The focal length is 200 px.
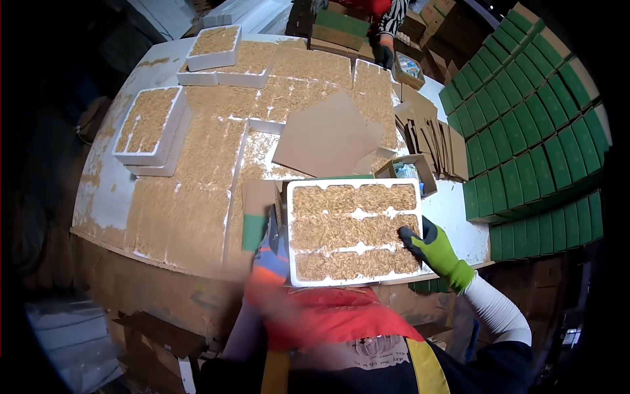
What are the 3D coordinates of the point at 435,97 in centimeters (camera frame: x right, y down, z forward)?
(76.6, -61.0, 94.5)

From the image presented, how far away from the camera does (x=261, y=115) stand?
24.06 inches

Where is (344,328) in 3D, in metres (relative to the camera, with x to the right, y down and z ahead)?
(0.042, 0.162, 0.208)

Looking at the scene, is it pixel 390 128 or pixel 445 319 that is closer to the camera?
pixel 390 128

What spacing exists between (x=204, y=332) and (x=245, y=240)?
110.2 cm

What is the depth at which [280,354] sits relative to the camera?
0.18 m

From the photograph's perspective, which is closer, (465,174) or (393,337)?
(393,337)

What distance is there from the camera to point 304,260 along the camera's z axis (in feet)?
1.08

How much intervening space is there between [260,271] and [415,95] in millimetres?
1115

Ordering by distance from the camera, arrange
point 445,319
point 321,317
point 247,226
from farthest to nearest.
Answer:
point 445,319 > point 247,226 > point 321,317

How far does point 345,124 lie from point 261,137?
11.62 inches

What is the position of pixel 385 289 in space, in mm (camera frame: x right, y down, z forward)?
(567, 700, 1334)

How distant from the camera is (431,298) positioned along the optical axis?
1.31 m

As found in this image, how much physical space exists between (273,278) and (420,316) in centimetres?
174.1

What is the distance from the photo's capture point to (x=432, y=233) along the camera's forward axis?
30.9 centimetres

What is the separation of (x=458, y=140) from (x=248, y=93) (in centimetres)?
95.9

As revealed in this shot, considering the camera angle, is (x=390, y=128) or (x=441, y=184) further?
(x=441, y=184)

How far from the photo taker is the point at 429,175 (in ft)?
2.04

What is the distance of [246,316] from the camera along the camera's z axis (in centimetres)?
28.6

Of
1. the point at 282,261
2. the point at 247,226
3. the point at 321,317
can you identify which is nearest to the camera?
the point at 321,317

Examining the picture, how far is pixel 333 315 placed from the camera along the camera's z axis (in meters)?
0.24

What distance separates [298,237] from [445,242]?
10.37 inches

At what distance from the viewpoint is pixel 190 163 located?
0.53 metres
